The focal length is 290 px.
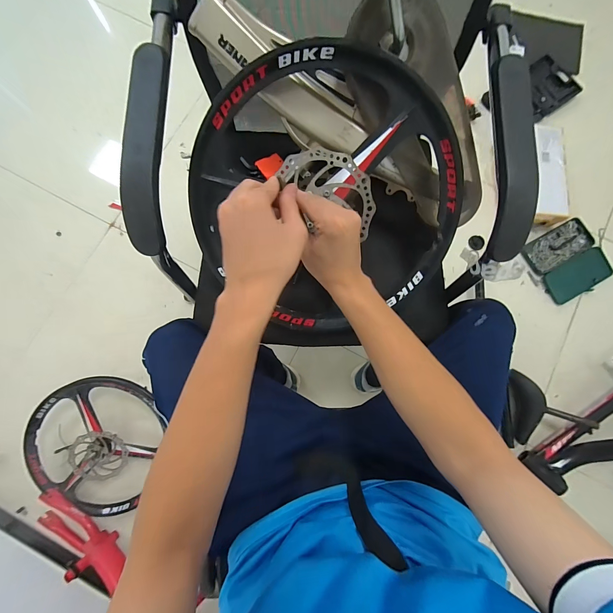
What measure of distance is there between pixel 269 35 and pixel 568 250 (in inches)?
46.06

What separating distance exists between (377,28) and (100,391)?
1.09 m

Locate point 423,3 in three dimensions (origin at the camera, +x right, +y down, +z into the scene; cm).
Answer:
(15.5, -40.1, 38.4)

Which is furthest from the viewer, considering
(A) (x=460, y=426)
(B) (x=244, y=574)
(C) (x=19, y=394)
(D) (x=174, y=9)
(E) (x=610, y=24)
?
(E) (x=610, y=24)

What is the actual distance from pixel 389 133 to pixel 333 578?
52.7 centimetres

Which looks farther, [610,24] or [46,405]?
[610,24]

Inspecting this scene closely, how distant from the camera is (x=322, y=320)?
1.708 feet

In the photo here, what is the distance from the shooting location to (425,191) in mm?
485

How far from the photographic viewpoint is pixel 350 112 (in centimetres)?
44.9

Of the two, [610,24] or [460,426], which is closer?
[460,426]

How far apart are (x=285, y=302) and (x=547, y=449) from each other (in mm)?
975

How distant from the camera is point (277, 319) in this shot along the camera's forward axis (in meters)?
0.52

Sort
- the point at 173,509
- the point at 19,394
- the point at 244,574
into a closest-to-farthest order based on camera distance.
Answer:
the point at 173,509 → the point at 244,574 → the point at 19,394

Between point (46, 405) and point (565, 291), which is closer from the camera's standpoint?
point (46, 405)

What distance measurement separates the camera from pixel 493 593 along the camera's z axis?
0.22 metres

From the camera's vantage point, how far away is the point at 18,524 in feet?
2.89

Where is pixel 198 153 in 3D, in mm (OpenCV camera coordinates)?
(-164, -232, 440)

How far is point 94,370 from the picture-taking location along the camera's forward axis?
108.0 cm

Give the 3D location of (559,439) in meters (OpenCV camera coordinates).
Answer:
(0.777, 0.411, 0.891)

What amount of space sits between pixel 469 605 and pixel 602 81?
2057mm

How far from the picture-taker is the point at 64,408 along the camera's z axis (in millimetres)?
923

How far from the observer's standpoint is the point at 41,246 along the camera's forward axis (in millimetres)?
1006

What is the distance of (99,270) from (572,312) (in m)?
1.69
